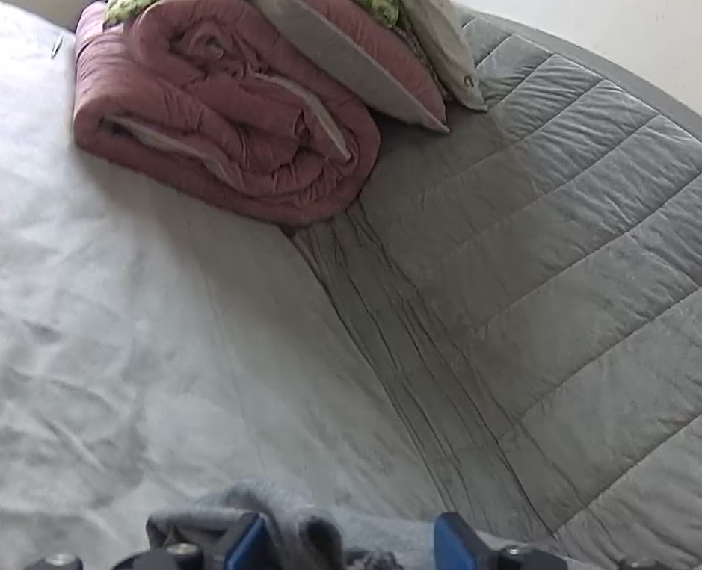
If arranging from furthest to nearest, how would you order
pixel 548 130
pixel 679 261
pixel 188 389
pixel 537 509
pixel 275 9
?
pixel 548 130 → pixel 275 9 → pixel 679 261 → pixel 537 509 → pixel 188 389

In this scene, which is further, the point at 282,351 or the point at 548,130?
the point at 548,130

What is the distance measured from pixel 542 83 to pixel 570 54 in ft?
0.309

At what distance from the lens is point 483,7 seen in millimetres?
1257

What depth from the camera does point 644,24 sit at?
933 millimetres

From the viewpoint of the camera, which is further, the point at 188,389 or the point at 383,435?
the point at 383,435

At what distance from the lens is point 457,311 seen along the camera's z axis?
31.07 inches

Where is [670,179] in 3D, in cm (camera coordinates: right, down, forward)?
(46.8, -17.7, 72.8)

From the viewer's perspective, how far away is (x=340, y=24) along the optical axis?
0.789m

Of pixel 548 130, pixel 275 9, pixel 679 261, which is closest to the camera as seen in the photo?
pixel 679 261

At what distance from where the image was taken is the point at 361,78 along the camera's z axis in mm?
889

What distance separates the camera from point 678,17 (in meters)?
0.888

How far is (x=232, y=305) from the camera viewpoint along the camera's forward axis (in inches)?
26.06

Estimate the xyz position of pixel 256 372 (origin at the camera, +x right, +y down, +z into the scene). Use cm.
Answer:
(-10.0, 9.1, 58.2)

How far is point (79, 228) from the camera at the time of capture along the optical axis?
0.573 metres

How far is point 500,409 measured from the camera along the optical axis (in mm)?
682

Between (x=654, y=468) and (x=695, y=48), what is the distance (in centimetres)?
79.0

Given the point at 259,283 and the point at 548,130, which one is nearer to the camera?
the point at 259,283

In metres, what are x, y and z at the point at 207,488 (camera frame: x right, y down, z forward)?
(-0.114, 0.157, 0.410)

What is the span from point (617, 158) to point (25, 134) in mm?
854

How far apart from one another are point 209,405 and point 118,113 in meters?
0.493

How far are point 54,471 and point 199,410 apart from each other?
168 mm

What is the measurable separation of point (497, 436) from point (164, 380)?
0.415 m
